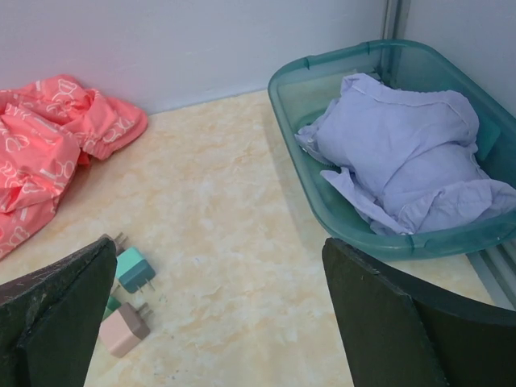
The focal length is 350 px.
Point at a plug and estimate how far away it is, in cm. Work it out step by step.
Pixel: (124, 330)
Endpoints: (105, 345), (149, 308)
Size in the image = √((149 − 105)² + (345 − 308)²) = 57 px
Physical size ≈ 6.4 cm
Distance from the camera = focal length × physical size / size in the image = 350 × 6.4 / 57 = 39.3 cm
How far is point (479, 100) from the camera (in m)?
0.409
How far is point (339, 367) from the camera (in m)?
0.342
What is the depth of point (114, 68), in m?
0.641
